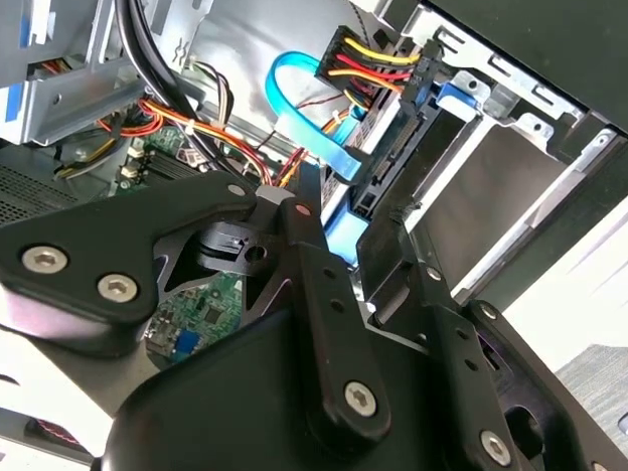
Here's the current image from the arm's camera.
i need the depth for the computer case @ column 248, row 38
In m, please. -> ~0.305 metres.
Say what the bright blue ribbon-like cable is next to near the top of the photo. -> The bright blue cable is next to a black connector with yellow and red wires.
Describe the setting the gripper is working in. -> Inside an open computer case
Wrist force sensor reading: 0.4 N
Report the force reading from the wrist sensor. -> The wrist force sensor reads 0.4 N.
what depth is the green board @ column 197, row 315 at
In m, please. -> ~0.432 metres.
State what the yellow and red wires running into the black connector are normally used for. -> They are normally used to carry electrical power to computer parts.
